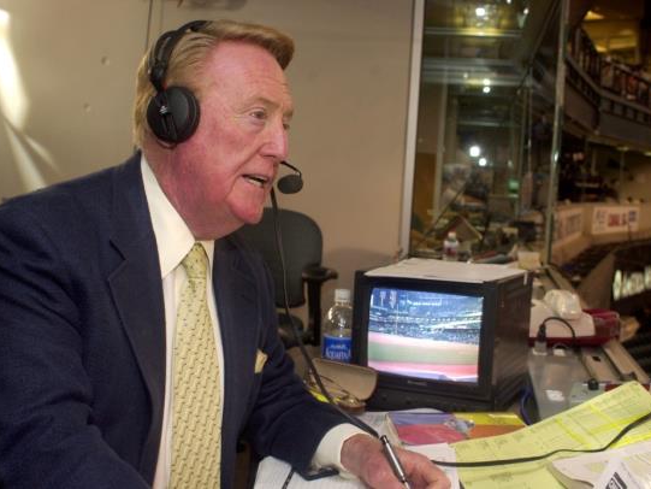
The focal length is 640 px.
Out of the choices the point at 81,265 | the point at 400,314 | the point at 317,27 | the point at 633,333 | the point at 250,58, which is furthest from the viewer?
the point at 633,333

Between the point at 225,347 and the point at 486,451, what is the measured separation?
453mm

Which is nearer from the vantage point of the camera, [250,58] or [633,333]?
[250,58]

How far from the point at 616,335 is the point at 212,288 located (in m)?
1.30

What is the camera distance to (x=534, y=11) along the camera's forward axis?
3842 millimetres

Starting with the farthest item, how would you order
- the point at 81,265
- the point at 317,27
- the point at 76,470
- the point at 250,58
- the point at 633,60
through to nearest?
1. the point at 633,60
2. the point at 317,27
3. the point at 250,58
4. the point at 81,265
5. the point at 76,470

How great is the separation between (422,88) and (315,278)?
1208 mm

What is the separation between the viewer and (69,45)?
127 inches

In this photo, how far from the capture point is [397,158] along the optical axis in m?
3.17

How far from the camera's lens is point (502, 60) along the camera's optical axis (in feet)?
12.4

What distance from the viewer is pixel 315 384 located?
131 cm

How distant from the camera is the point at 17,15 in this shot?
3244 millimetres

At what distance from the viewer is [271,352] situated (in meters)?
1.22

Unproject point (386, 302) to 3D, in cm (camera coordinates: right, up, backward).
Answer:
(13, -12, -134)

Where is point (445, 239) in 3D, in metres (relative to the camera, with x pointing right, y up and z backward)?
(0.59, 0.03, -3.15)

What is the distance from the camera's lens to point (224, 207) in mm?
1013

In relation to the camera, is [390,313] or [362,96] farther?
[362,96]

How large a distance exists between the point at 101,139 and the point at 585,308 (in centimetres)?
243

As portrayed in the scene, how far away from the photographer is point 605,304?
12240 millimetres

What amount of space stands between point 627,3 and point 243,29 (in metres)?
11.7

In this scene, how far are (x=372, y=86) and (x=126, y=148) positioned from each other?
1275mm

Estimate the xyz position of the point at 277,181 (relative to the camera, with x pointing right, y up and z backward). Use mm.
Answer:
(-100, 131, -1330)

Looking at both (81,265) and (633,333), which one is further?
(633,333)
